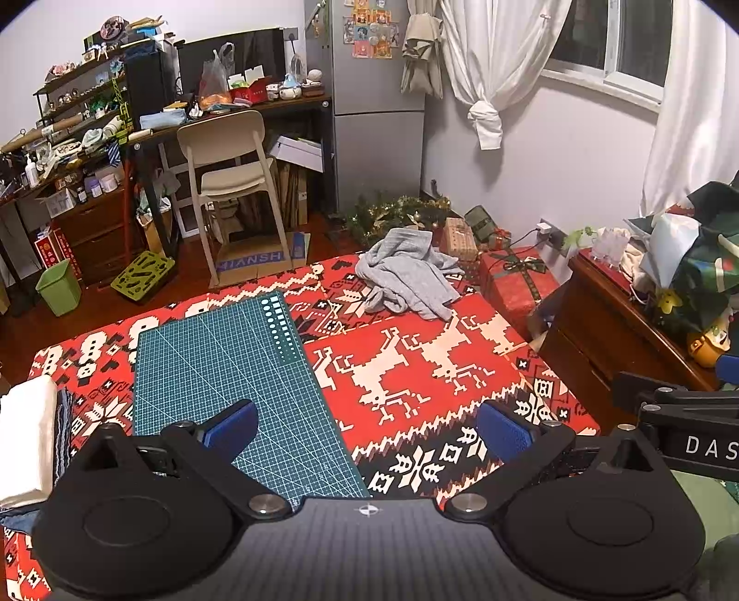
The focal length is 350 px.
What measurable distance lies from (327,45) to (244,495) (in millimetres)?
1771

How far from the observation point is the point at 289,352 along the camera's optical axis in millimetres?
523

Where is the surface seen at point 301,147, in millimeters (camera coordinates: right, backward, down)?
(-336, -1516, -865)

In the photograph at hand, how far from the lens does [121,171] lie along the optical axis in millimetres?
1278

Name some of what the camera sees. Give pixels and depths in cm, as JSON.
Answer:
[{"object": "crumpled grey garment", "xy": [408, 278], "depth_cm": 59.9}, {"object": "worktop", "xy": [416, 370], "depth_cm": 49.7}, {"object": "green mat", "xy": [221, 355], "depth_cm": 51.9}]

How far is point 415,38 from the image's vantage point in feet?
3.566

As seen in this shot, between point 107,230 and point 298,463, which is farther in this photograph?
point 107,230

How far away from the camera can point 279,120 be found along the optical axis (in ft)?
4.878

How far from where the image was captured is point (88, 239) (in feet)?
4.466

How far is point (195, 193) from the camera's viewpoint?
3.826ft

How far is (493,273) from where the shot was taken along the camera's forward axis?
1170 millimetres

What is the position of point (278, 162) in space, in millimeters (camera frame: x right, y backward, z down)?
(-456, -1545, -804)

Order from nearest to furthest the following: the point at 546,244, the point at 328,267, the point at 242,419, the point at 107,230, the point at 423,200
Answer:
the point at 242,419 → the point at 328,267 → the point at 546,244 → the point at 107,230 → the point at 423,200

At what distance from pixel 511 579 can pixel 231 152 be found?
1387mm

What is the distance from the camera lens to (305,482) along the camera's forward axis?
372 mm

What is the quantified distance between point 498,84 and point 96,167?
76.04 inches

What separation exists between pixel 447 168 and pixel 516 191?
51.0 centimetres

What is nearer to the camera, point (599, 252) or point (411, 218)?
point (599, 252)
